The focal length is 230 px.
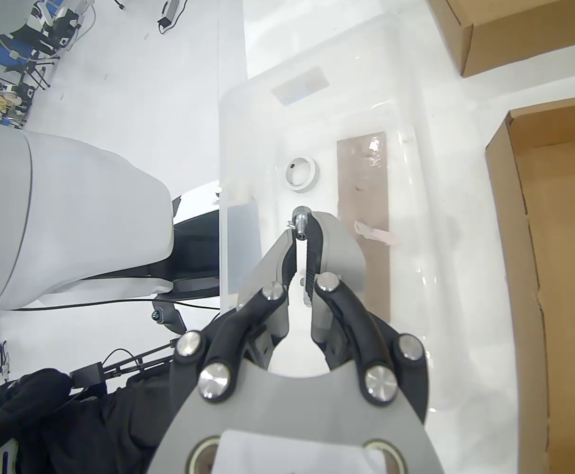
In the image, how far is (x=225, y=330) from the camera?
75mm

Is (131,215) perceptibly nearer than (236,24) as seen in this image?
Yes

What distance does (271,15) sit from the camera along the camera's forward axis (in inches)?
13.98

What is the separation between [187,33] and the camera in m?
1.633

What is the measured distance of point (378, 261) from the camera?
25.0 cm

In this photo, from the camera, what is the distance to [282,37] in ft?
1.114

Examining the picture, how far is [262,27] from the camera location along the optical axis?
0.361 m

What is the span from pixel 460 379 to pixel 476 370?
1.7cm

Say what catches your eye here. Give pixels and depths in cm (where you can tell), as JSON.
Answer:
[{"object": "small bolt", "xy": [301, 220], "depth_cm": 12.7}, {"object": "clear tray", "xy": [229, 130]}]

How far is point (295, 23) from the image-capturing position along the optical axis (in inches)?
13.05

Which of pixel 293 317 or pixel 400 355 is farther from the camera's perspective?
pixel 293 317

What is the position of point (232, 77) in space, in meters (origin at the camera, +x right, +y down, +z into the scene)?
(-0.358, -1.063, 1.441)

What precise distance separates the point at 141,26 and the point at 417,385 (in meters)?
3.103

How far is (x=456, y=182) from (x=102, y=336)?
7.833 feet

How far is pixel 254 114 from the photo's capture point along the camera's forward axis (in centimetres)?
27.7

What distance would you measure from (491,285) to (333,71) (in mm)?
261

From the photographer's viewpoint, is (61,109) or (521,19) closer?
(521,19)

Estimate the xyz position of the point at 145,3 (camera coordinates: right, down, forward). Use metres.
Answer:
(-1.412, -2.306, 1.964)
